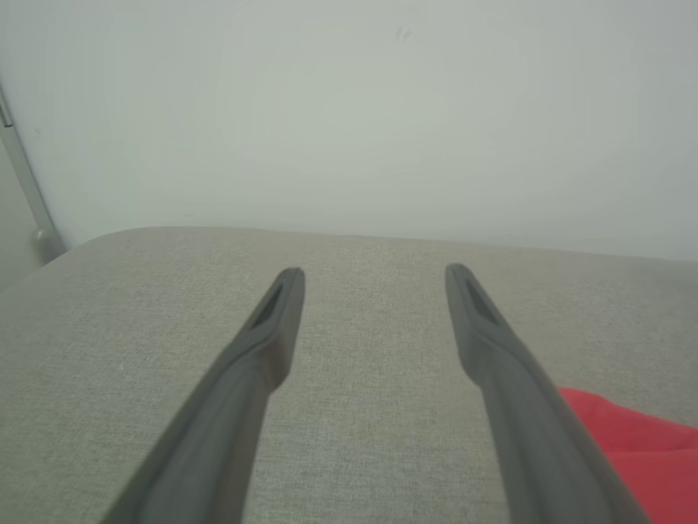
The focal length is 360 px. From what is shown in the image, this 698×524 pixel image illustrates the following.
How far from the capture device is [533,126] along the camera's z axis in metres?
0.557

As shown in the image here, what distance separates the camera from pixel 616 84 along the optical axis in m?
0.507

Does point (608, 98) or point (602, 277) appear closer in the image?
point (602, 277)

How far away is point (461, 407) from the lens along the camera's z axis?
24.7 cm

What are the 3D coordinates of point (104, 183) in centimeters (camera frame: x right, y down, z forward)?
(-46.1, -15.1, 72.3)

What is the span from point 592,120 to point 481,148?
0.187 m

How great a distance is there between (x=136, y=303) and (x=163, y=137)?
413mm

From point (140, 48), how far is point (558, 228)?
0.777m

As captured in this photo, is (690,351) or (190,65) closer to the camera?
(690,351)

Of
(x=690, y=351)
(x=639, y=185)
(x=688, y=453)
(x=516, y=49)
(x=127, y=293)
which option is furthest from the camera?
(x=639, y=185)

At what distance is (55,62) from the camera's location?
61.3cm

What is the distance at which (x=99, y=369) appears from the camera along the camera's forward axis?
286 millimetres

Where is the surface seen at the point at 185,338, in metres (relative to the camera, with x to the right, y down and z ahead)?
(-0.133, 0.061, 0.311)

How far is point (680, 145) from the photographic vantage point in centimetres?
53.5

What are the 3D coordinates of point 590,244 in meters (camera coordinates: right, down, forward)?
(0.472, -0.035, 0.649)

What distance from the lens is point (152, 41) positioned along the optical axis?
0.573m

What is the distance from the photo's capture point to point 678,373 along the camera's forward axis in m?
0.263

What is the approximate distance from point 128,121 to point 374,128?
426 mm

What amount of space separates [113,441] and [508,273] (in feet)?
1.246

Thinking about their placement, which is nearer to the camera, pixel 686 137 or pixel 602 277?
pixel 602 277

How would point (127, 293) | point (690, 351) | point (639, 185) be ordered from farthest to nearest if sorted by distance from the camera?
point (639, 185), point (127, 293), point (690, 351)

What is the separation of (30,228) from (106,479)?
29.10 inches

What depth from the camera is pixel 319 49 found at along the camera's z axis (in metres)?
0.544
